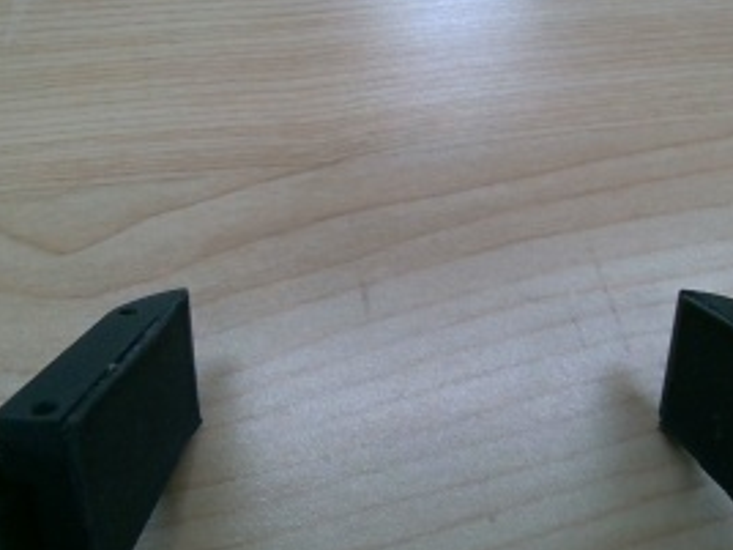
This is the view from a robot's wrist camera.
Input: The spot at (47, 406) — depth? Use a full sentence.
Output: The estimated depth of the spot at (47, 406) from the camera is 6.4 centimeters.
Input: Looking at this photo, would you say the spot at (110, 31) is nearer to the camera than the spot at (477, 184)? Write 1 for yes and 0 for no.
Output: 0
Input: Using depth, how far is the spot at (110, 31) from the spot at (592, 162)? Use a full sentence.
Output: Between the spot at (110, 31) and the spot at (592, 162), the distance is 12.1 centimeters.
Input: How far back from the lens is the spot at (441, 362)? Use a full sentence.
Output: The distance between the lens and the spot at (441, 362) is 10.9 centimeters.
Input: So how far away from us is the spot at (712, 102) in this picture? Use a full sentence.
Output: The camera is separated from the spot at (712, 102) by 13.7 centimeters.
